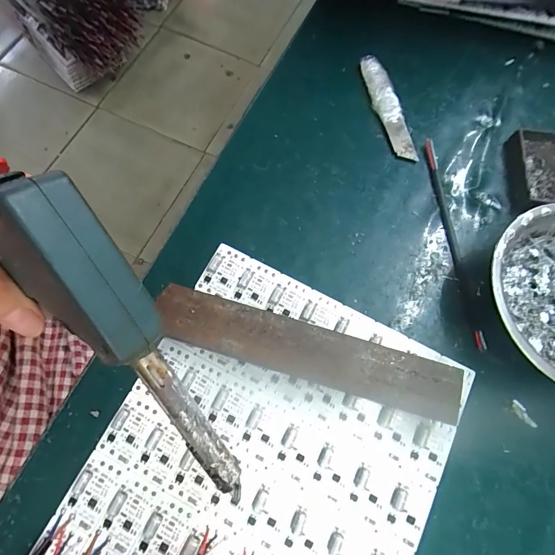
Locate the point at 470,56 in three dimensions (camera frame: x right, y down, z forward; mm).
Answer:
(177, -201, 323)

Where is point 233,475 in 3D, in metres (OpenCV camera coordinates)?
(-0.022, 0.099, 0.176)

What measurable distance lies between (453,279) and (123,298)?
0.758ft

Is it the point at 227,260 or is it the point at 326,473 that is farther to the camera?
the point at 227,260

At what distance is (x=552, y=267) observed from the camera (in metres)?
0.26

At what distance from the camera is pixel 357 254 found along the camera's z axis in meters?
0.27

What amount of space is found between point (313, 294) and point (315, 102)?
0.566 feet

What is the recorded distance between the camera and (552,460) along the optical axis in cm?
23.3

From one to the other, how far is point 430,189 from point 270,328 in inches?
6.96

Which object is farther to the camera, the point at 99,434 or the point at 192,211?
the point at 192,211

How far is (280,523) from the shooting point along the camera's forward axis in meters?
0.22

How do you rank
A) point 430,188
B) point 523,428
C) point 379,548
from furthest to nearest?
point 430,188 > point 523,428 > point 379,548

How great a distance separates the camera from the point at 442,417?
222 millimetres

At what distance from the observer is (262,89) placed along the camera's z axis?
30.6 cm

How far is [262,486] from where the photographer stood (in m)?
0.22

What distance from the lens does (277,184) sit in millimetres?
285

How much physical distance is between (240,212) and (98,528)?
0.743 ft

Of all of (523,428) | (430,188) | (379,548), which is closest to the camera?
(379,548)

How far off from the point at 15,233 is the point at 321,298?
0.18 metres

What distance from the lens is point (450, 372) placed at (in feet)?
0.73

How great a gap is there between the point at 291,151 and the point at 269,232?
77 mm

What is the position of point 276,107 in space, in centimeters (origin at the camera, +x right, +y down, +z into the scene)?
(-0.1, -14.5, 30.2)

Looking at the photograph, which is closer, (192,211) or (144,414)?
(144,414)
